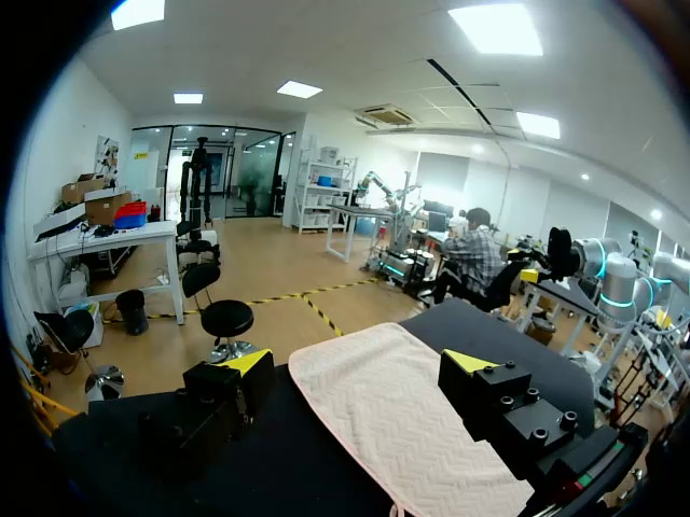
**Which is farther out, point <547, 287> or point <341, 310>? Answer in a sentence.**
Of point <547, 287> and point <341, 310>, the camera is farther from point <341, 310>.

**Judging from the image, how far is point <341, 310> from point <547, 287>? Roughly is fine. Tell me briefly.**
Straight-line distance, point <341, 310> to point <547, 287>: 6 ft.

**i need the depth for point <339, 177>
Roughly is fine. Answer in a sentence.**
The camera depth at point <339, 177> is 14 ft.

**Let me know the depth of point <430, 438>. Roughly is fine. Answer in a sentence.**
The camera is separated from point <430, 438> by 1 ft.

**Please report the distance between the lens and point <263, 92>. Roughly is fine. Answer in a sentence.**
In this image, the depth of point <263, 92> is roughly 9 ft.

